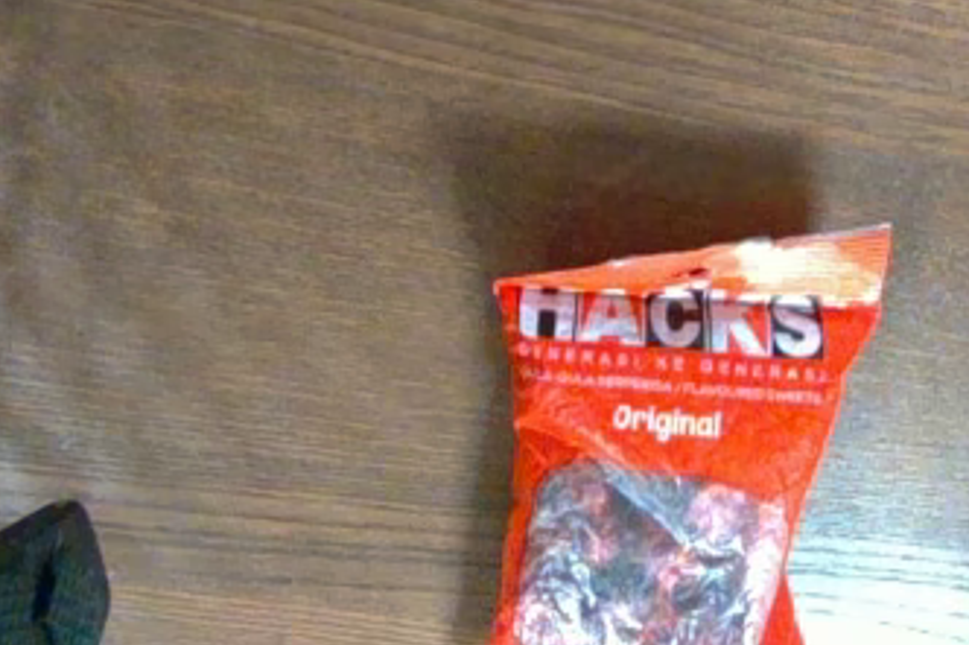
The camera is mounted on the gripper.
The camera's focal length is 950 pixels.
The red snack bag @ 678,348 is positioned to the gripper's right.
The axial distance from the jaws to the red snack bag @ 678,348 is sixteen centimetres.
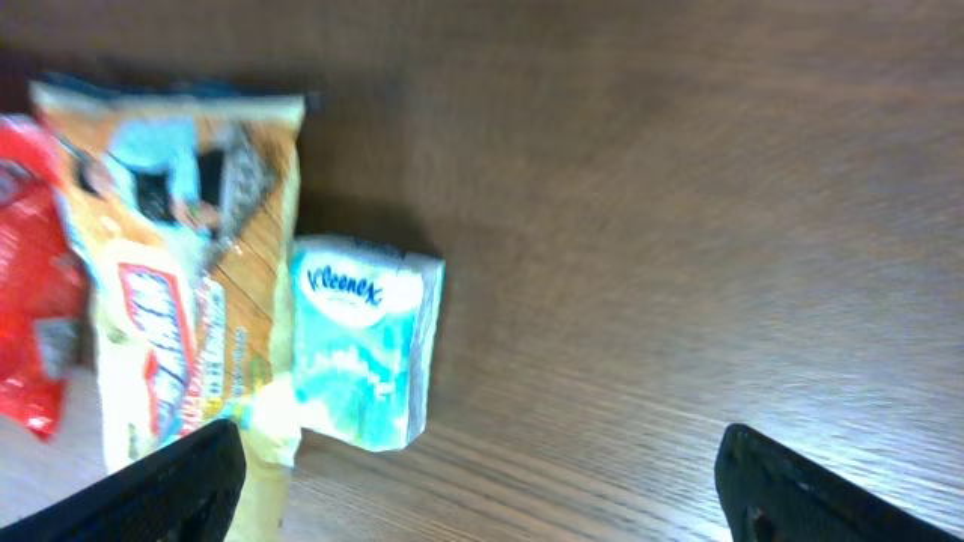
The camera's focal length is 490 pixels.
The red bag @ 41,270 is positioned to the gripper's left.
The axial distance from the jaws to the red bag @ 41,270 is fifteen centimetres.
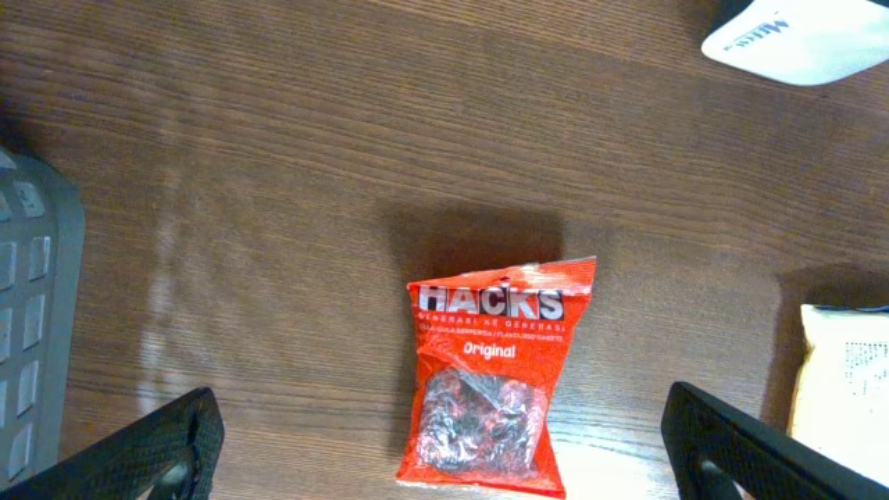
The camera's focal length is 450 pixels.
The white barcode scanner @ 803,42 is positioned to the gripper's right.
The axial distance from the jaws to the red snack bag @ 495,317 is sixteen centimetres.
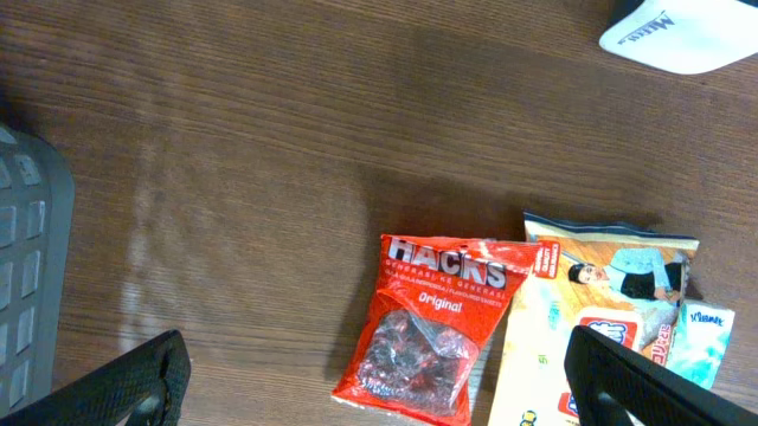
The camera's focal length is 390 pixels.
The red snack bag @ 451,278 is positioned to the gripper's right.
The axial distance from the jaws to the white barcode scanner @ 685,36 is twenty centimetres.
